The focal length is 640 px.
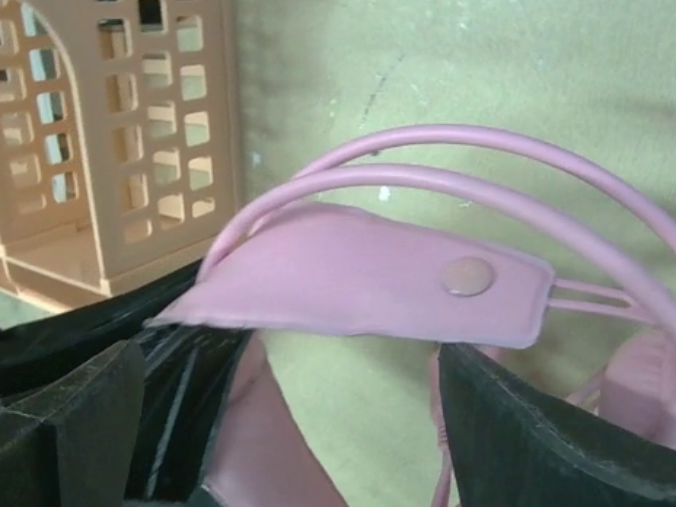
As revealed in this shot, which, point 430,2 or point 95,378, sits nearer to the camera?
point 95,378

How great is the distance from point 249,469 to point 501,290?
4.50 inches

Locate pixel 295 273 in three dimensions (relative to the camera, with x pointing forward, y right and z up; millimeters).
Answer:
(168, -12, -5)

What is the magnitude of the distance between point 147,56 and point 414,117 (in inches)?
4.43

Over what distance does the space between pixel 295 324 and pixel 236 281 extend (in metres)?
0.025

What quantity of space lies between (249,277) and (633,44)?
0.480 ft

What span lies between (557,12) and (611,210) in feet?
0.233

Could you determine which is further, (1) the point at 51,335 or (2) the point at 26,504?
(1) the point at 51,335

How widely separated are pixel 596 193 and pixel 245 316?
0.460 feet

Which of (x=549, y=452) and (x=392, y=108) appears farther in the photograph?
(x=392, y=108)

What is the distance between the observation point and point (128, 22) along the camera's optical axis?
0.248m

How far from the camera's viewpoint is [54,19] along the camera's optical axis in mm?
220

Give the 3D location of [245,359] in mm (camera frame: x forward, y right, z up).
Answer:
(215, -32, -36)

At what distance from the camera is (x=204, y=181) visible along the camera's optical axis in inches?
12.07

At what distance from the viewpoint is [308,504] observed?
0.729ft

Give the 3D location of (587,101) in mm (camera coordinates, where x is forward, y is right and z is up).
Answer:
(226, 86, 52)

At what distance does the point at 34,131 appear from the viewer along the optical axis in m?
0.305

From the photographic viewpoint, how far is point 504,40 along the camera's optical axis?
0.235 metres

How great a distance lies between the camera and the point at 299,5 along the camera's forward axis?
27.5 centimetres

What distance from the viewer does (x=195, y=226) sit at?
0.300 metres

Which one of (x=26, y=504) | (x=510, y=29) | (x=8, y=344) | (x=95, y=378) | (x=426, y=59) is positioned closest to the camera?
(x=26, y=504)

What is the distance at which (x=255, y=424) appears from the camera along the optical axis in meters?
0.219

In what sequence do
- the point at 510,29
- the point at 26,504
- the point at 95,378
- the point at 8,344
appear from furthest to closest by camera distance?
the point at 510,29 > the point at 8,344 > the point at 95,378 > the point at 26,504
